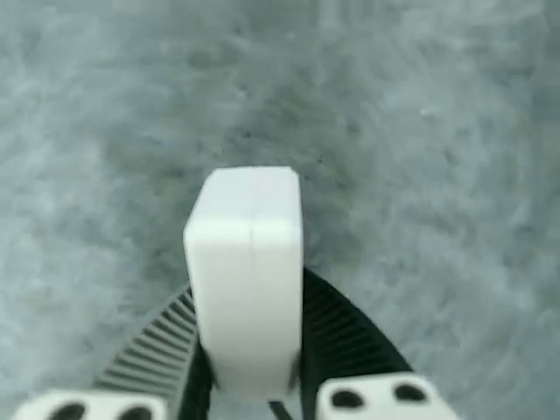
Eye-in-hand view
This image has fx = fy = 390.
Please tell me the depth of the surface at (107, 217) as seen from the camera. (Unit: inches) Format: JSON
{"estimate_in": 4.4}
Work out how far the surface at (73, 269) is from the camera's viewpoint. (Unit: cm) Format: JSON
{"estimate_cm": 11.4}
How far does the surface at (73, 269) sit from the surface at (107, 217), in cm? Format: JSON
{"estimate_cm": 1.9}
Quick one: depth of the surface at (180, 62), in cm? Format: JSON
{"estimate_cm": 10.5}
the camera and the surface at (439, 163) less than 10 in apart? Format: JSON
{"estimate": true}
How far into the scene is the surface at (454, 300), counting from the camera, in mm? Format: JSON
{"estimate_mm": 127}
